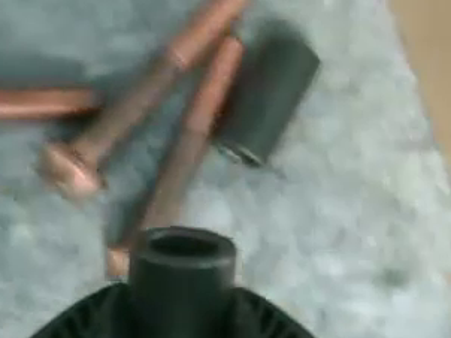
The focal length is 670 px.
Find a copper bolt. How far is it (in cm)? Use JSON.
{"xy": [69, 165], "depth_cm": 17.3}
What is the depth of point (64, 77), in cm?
18.5
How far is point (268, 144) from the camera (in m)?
0.183
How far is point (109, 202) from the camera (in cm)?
18.5
